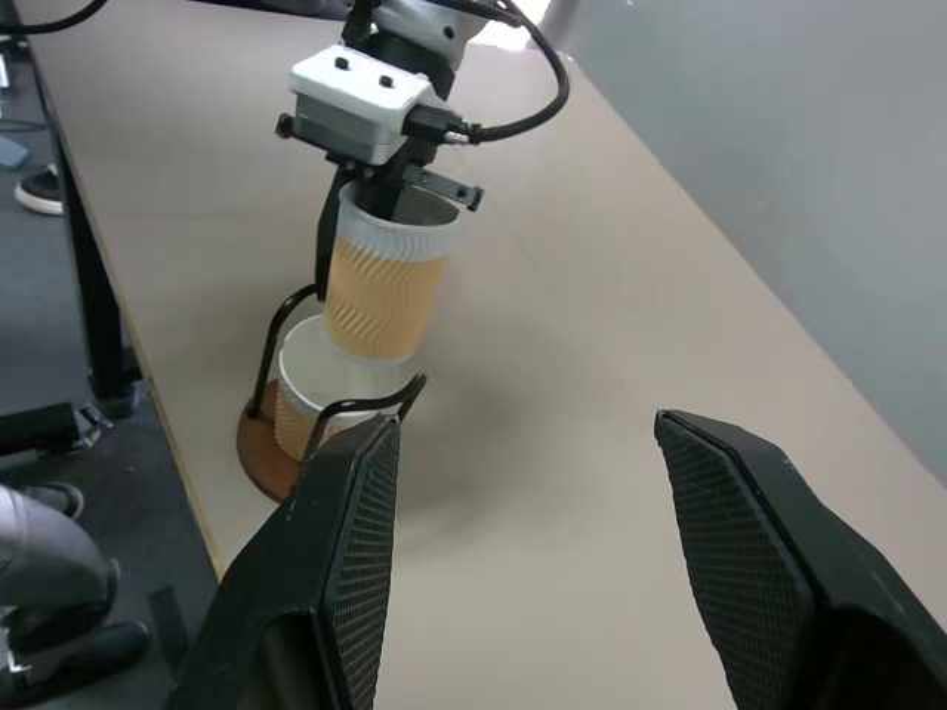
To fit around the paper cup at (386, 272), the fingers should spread 5.8 centimetres.
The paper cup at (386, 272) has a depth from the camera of 29.6 centimetres.
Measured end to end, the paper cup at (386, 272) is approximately 9.5 centimetres.
